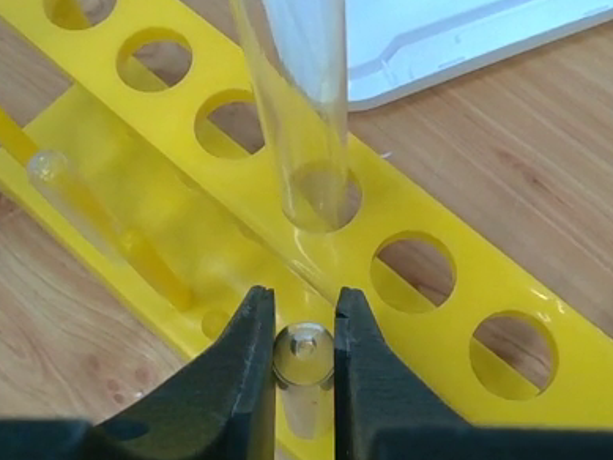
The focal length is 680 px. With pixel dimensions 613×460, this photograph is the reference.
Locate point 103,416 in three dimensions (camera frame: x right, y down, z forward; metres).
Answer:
(-0.074, 0.068, 0.251)

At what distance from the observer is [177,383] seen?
0.306 ft

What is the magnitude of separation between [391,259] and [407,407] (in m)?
0.184

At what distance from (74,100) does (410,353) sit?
0.605ft

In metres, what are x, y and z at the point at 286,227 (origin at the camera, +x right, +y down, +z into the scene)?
(-0.005, -0.001, 0.176)

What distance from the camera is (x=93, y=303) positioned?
265 mm

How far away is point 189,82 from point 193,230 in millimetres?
80

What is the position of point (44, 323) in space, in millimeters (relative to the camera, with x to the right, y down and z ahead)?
(-99, 36, 263)

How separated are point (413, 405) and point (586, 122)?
238mm

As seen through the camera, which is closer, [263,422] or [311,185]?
[263,422]

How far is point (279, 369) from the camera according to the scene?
0.411 feet

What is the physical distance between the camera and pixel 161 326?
0.250m

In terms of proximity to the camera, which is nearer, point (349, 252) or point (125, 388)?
point (349, 252)

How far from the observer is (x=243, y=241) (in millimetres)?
256

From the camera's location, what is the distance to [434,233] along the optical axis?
174 millimetres

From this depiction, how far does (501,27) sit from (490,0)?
0.015 meters

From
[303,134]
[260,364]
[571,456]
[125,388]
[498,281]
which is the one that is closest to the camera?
[571,456]

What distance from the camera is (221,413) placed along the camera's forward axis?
0.082 m

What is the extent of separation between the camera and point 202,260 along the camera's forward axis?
0.834 feet

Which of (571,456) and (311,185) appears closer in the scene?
(571,456)

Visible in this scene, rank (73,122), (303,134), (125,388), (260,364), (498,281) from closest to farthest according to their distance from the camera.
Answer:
1. (260,364)
2. (303,134)
3. (498,281)
4. (125,388)
5. (73,122)

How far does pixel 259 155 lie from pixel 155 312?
0.311 feet

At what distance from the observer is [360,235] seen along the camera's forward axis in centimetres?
17.4
